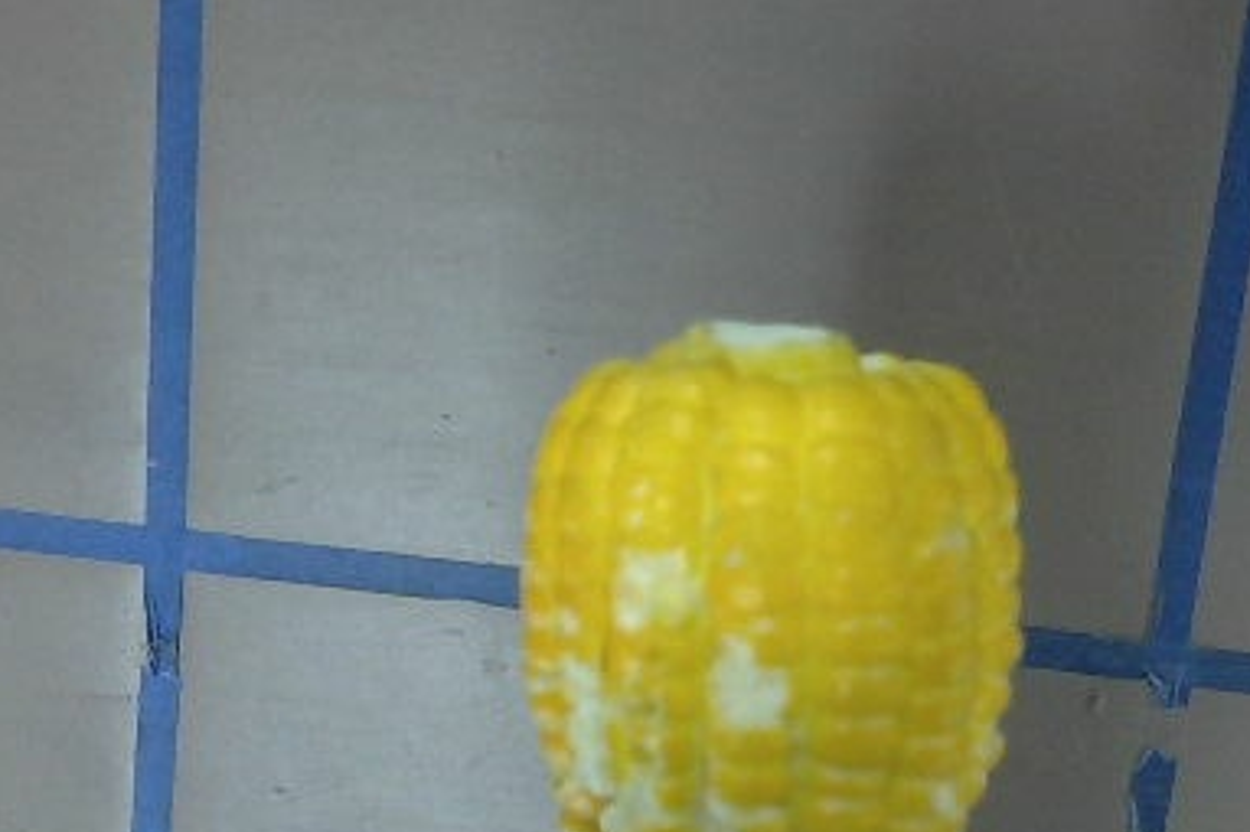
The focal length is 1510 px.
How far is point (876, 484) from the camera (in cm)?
14.0
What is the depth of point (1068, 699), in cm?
35.3
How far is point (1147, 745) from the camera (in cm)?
35.4
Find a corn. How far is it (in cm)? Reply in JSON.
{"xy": [768, 588], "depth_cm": 13.7}
